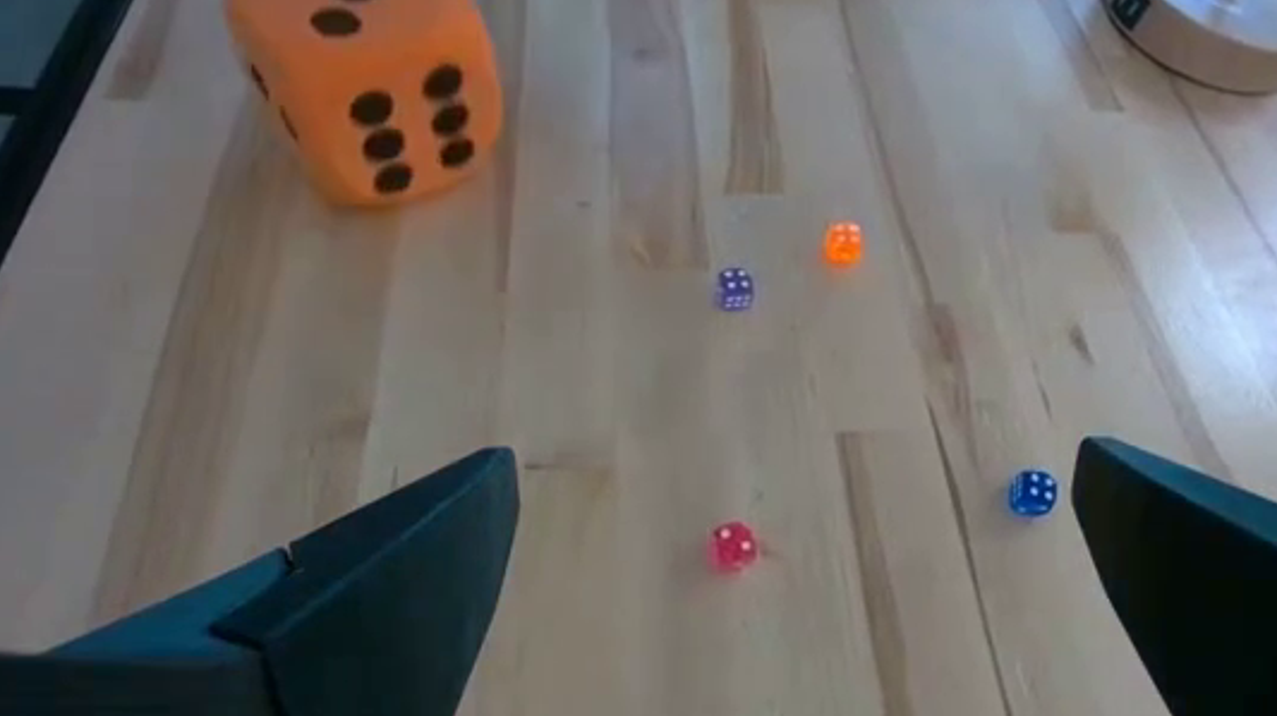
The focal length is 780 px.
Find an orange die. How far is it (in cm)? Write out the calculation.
Location: (353, 15)
Edge pixels: (272, 108), (478, 12)
Size in the image = sqrt((478 - 272)^2 + (108 - 12)^2) = 227 px
Real size ≈ 8.7 cm
Depth = focal length * real size / size in the image = 780 * 8.7 / 227 = 29.9 cm
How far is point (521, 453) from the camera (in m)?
0.290
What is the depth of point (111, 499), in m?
0.258
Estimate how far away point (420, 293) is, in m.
0.320
